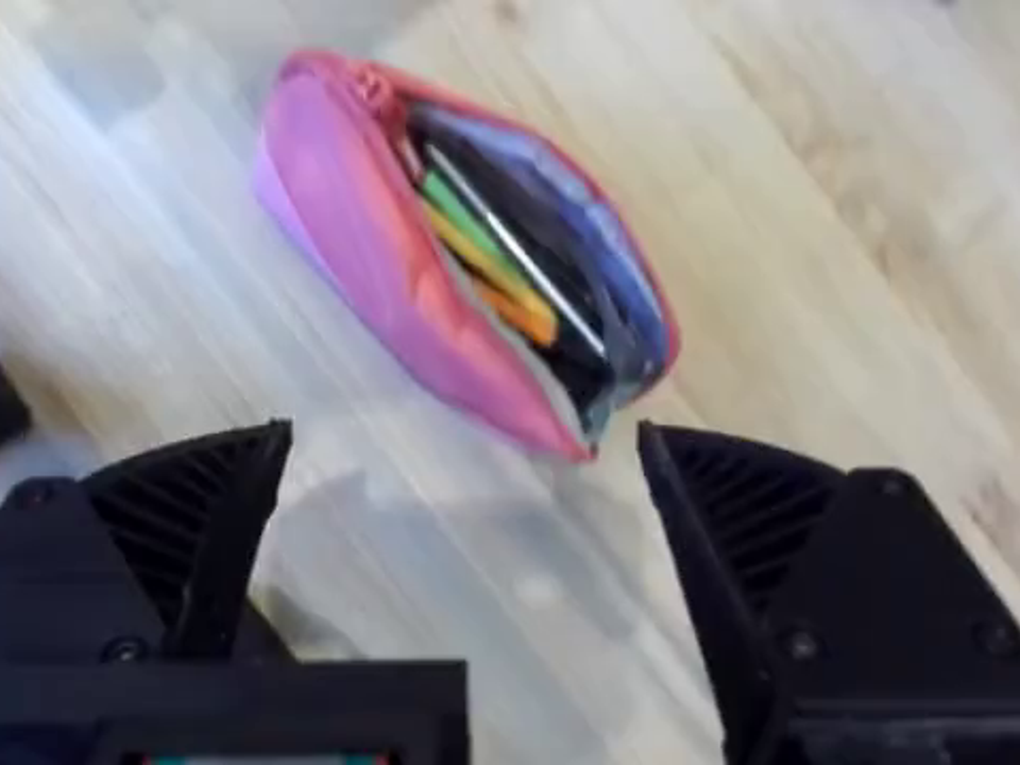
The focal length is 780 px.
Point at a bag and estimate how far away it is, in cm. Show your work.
Pixel: (479, 319)
Edges: (278, 80), (636, 395)
Size in the image = sqrt((636 - 278)^2 + (395 - 80)^2) = 477 px
Physical size ≈ 22.4 cm
Distance = focal length * physical size / size in the image = 780 * 22.4 / 477 = 36.6 cm
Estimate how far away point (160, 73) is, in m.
0.406
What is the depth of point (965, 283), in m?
0.444
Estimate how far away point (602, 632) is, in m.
0.411
